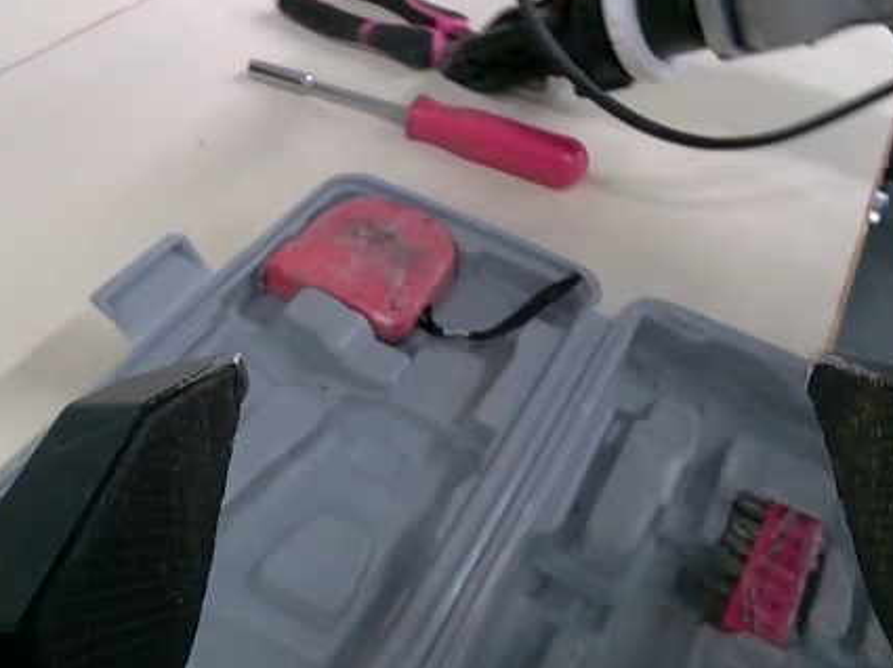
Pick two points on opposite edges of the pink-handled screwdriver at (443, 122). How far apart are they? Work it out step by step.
Actual size ≈ 17.8 cm
Opposite edges: (252, 59), (585, 170)
Size in pixels = √((585 − 252)² + (170 − 59)²) = 351 px
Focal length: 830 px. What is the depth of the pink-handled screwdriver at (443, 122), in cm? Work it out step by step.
Distance from the camera = focal length × actual size ÷ size in pixels = 830 × 17.8 ÷ 351 = 42.1 cm
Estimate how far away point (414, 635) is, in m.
0.214
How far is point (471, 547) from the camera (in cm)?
23.3
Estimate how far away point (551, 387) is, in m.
0.277
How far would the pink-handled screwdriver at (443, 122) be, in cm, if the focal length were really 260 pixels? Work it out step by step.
Distance from the camera = focal length × actual size ÷ size in pixels = 260 × 17.8 ÷ 351 = 13.2 cm
